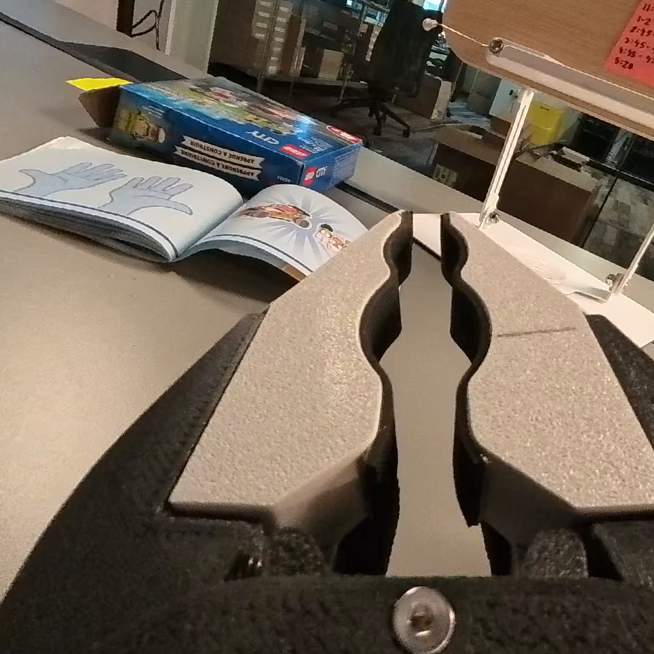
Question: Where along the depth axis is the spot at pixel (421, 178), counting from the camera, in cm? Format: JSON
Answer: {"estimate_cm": 60.0}

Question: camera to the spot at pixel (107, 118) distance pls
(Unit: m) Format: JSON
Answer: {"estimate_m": 0.449}

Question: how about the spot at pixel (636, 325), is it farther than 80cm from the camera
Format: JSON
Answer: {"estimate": false}

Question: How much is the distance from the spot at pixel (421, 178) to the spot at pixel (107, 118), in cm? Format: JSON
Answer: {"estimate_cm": 32.9}

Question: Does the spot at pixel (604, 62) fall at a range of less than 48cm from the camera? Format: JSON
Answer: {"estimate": true}

